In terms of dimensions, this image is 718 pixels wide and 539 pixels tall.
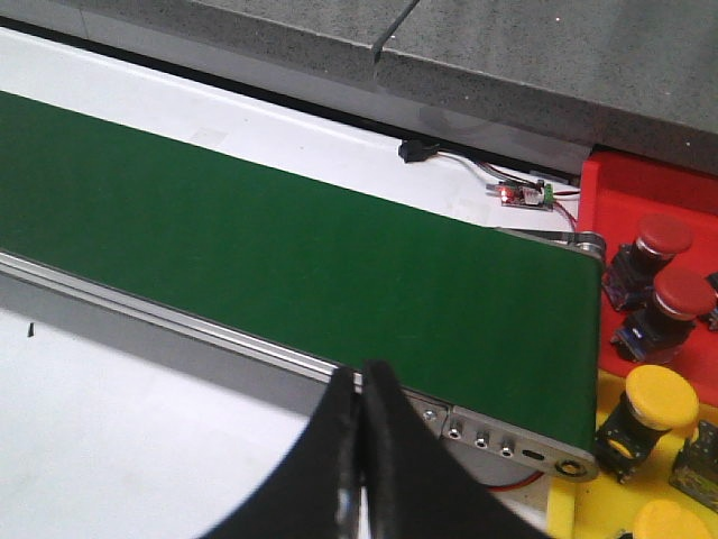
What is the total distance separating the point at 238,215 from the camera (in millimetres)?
391

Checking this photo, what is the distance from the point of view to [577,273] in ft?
1.226

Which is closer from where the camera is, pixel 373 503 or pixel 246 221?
pixel 373 503

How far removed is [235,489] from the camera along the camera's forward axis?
330 mm

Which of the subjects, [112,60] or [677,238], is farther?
[112,60]

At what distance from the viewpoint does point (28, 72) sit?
629 mm

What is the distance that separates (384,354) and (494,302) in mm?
83

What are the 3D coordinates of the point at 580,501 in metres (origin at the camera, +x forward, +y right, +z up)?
(0.338, 0.136, -0.148)

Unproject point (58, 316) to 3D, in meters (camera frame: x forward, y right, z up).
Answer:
(0.404, -0.215, -0.043)

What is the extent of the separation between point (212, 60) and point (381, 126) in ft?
0.671

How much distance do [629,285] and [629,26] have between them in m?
0.334

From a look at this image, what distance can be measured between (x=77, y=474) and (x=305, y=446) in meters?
0.310

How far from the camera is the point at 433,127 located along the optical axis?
577mm

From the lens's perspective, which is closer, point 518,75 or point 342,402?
point 342,402

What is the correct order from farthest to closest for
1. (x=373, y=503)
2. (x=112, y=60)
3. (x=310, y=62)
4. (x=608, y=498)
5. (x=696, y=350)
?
(x=112, y=60), (x=310, y=62), (x=696, y=350), (x=608, y=498), (x=373, y=503)

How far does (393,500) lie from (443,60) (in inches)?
19.72

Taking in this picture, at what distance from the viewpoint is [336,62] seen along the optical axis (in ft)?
1.792

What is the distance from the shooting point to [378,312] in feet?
1.119

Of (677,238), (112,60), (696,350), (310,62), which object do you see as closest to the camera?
(677,238)

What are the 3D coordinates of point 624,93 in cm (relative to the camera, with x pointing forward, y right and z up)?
(49.5, 23.9, 14.4)

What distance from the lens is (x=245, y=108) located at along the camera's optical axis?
0.610 m

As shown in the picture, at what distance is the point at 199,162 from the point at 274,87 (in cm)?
22.2

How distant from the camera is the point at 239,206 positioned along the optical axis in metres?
0.397
